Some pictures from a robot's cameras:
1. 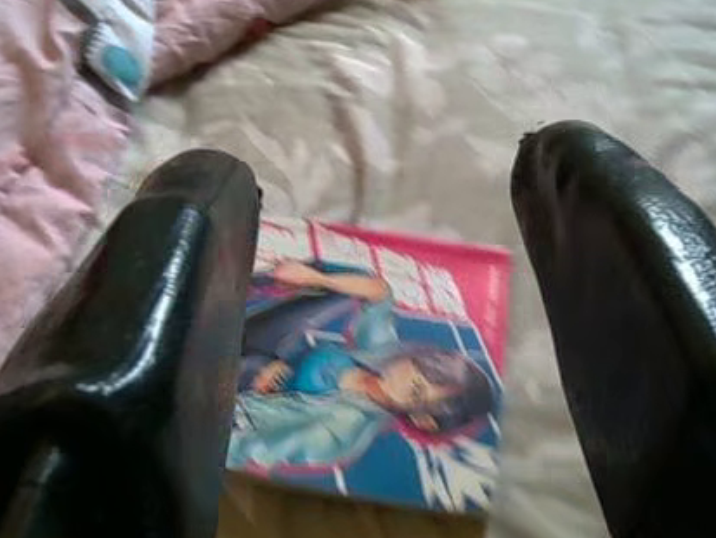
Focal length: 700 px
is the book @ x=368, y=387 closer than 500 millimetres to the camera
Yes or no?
yes

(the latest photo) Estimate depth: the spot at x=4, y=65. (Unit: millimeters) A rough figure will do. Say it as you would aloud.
four hundred nineteen millimetres

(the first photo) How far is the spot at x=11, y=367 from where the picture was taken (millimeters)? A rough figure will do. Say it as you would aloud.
sixty-three millimetres

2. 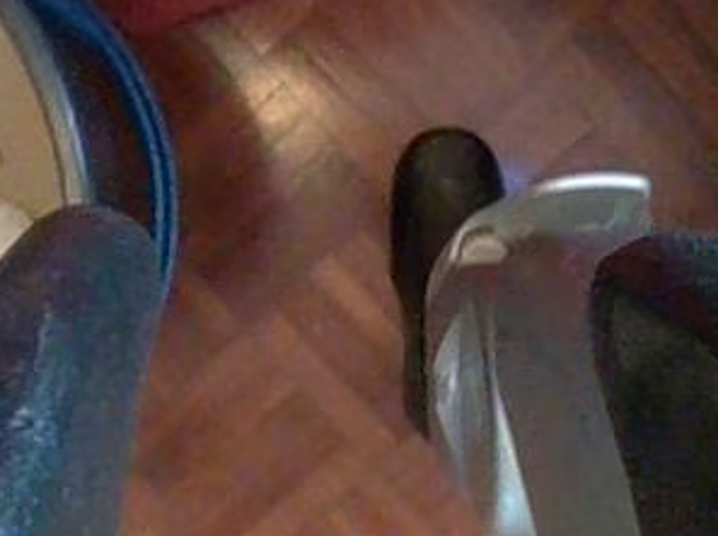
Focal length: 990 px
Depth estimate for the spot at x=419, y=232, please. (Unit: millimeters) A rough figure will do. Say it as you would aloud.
six hundred millimetres

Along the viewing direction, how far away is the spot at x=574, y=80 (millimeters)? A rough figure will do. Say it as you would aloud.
six hundred eighteen millimetres

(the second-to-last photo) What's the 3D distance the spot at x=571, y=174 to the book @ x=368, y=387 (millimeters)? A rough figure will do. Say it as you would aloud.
two hundred fifty-eight millimetres

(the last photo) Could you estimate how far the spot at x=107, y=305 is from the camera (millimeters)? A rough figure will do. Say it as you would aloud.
eighty-one millimetres

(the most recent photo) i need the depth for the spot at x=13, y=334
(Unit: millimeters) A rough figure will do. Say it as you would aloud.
seventy millimetres

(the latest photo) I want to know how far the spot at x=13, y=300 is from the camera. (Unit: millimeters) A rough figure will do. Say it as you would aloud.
seventy-five millimetres

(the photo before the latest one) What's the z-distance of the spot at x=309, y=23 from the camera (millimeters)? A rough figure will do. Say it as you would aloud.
five hundred thirty-two millimetres

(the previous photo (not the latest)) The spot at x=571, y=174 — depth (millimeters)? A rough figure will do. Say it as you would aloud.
seventy-eight millimetres

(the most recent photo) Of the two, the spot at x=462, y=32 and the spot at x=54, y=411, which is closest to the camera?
the spot at x=54, y=411

